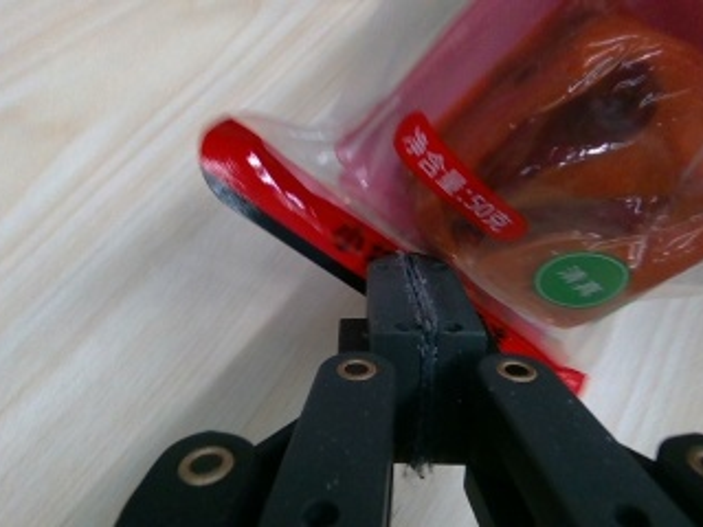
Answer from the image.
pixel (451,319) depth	7 cm
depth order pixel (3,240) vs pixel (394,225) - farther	pixel (3,240)
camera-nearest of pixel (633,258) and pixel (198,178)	pixel (633,258)
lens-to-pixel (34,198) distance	13 cm
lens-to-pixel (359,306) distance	14 cm
